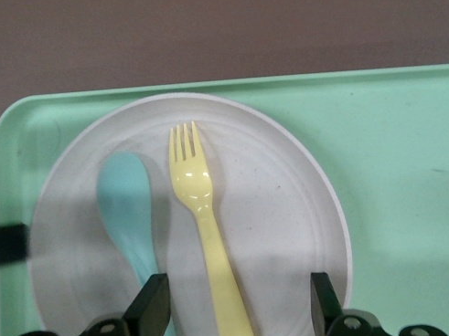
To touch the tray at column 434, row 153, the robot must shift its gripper 11.6cm to the right, 5.7cm up and 5.7cm forward.
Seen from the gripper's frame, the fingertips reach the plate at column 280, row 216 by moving 2.2cm to the right, 1.7cm up and 6.0cm forward.
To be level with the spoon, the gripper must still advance 6.4cm.
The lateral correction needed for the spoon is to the left.
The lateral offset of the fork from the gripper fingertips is 3.5cm to the left.
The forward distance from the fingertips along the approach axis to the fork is 6.3cm.
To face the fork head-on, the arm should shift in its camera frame up.
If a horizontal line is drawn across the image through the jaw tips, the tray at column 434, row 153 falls above it.
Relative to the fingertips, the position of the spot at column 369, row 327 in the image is lower.
